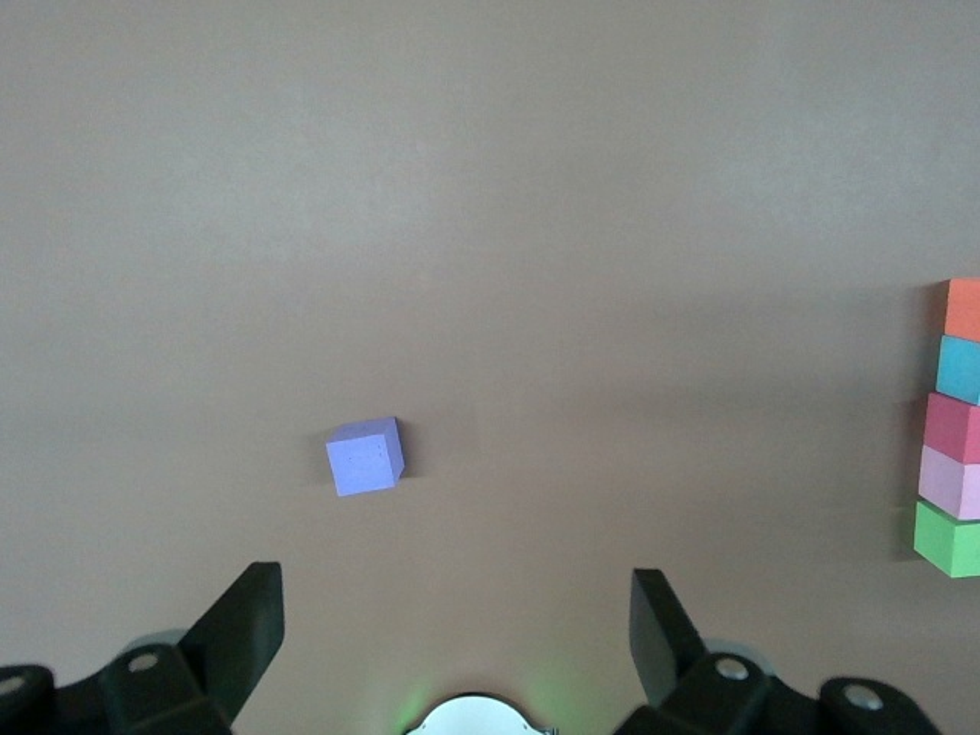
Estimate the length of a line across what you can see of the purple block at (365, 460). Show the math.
Physical size ~ 7.3 cm
Endpoints: (359, 423), (371, 491)
Size in the image = sqrt((371 - 359)**2 + (491 - 423)**2) = 69 px
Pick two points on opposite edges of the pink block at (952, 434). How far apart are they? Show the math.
Physical size ~ 6.2 cm
Endpoints: (952, 398), (952, 458)
Size in the image = 458 - 398 = 60 px
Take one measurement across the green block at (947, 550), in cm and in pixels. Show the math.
Physical size ~ 6.4 cm
Endpoints: (947, 513), (947, 573)
Size in the image = 573 - 513 = 60 px
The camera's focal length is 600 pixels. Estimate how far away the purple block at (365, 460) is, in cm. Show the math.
Distance from the camera = focal length * physical size / size in the image = 600 * 7.3 / 69 = 63.5 cm
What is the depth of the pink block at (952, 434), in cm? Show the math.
Distance from the camera = focal length * physical size / size in the image = 600 * 6.2 / 60 = 62.0 cm
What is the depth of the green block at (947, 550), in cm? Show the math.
Distance from the camera = focal length * physical size / size in the image = 600 * 6.4 / 60 = 64.0 cm
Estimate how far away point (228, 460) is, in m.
0.669
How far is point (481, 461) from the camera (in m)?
0.663
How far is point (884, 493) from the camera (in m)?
0.661
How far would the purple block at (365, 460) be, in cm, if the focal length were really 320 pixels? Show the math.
Distance from the camera = focal length * physical size / size in the image = 320 * 7.3 / 69 = 33.9 cm
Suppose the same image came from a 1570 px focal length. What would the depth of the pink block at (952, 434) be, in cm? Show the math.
Distance from the camera = focal length * physical size / size in the image = 1570 * 6.2 / 60 = 162.2 cm
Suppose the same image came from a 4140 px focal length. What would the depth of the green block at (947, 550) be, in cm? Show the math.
Distance from the camera = focal length * physical size / size in the image = 4140 * 6.4 / 60 = 441.6 cm
